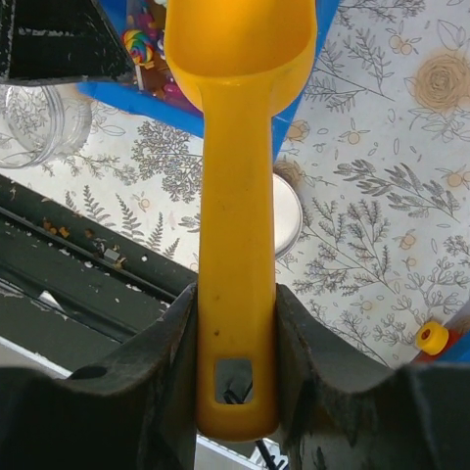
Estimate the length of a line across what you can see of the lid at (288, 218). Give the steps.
Actual span ≈ 5.9 cm
Endpoints: (287, 184), (289, 251)
Span in pixels = sqrt((289 - 287)^2 + (251 - 184)^2) = 67 px
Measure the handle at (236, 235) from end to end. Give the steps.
Actual span ≈ 9.5 cm
Endpoints: (236, 83), (236, 441)
Span in pixels = 441 - 83 = 358 px
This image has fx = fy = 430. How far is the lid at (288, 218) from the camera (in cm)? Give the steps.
Distance from the camera = focal length * actual span / span in pixels = 430 * 5.9 / 67 = 37.9 cm
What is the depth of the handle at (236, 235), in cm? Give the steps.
Distance from the camera = focal length * actual span / span in pixels = 430 * 9.5 / 358 = 11.4 cm
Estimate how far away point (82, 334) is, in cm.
42.1
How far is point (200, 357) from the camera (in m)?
0.111
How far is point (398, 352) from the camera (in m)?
0.391
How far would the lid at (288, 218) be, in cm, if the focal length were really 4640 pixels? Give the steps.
Distance from the camera = focal length * actual span / span in pixels = 4640 * 5.9 / 67 = 408.6 cm
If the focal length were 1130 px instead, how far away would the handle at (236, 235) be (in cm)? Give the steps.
Distance from the camera = focal length * actual span / span in pixels = 1130 * 9.5 / 358 = 30.0 cm
